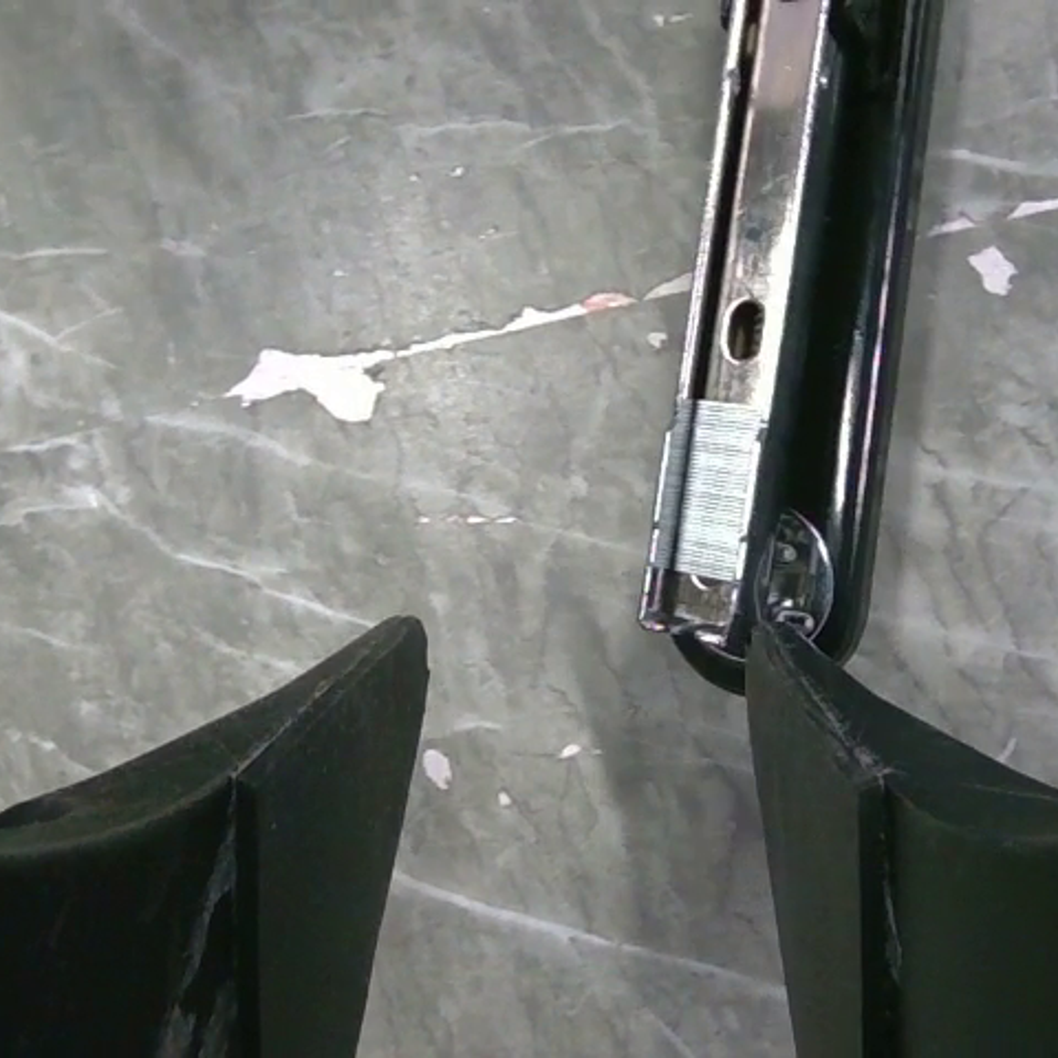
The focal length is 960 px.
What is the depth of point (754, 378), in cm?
16.0
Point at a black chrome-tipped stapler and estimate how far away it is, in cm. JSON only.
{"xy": [770, 490], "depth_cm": 16.3}
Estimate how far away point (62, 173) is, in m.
0.208
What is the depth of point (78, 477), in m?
0.211
